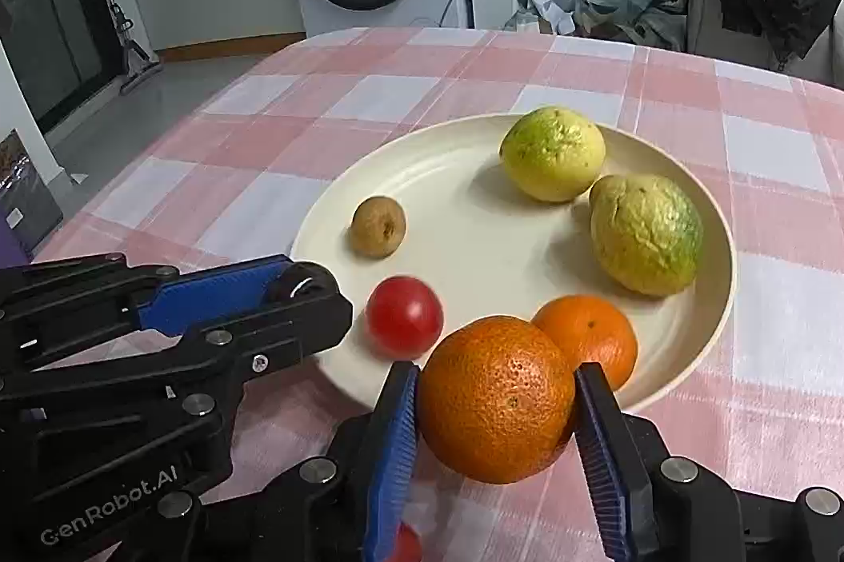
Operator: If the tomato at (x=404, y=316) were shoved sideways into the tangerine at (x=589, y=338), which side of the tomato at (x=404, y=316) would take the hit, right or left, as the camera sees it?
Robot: Right
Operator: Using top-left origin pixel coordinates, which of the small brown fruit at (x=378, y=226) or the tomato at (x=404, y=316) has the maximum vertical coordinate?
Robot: The tomato
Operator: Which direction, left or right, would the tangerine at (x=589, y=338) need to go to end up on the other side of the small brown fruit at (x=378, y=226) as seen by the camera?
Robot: Left
